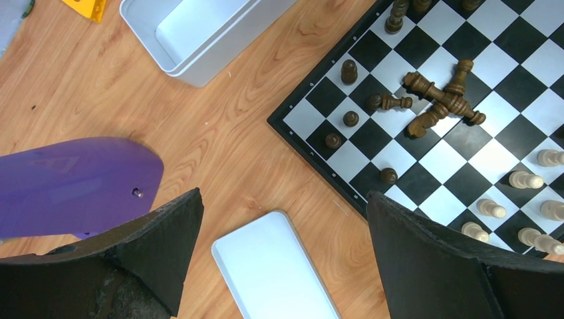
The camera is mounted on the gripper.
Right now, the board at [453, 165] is 8.1 inches from the gripper tips.
